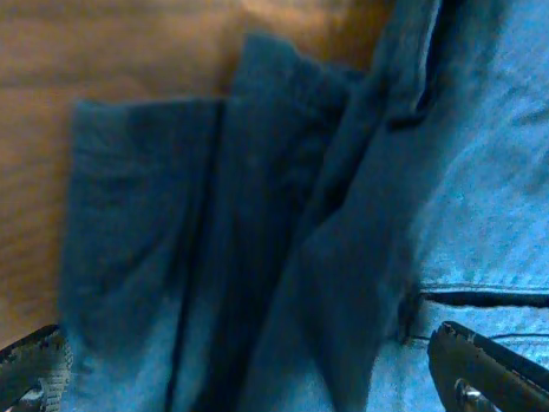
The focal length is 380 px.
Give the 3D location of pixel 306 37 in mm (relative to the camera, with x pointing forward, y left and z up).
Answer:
(111, -9, 49)

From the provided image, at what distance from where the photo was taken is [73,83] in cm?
8.9

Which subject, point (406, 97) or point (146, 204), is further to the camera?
point (406, 97)

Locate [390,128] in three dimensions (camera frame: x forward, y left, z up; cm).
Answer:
(12.3, -3.6, 2.4)

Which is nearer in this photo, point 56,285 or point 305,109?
point 56,285

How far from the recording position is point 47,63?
86mm

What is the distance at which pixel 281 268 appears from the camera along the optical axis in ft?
0.389

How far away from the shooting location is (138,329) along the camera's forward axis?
4.03 inches

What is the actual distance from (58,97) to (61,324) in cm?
5.7

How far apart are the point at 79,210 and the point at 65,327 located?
0.102ft

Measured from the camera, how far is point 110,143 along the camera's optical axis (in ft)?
0.310

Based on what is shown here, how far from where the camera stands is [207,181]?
0.348ft

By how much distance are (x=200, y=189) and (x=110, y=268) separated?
0.104ft

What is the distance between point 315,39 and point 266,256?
0.066 m

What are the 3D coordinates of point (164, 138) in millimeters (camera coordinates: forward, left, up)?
(100, 29, 18)

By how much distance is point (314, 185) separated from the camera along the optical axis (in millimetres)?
120

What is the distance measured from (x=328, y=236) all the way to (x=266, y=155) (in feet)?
0.102

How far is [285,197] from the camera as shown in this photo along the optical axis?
0.382 ft

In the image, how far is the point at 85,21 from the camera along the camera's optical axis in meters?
0.088

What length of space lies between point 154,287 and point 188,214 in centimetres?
2.2
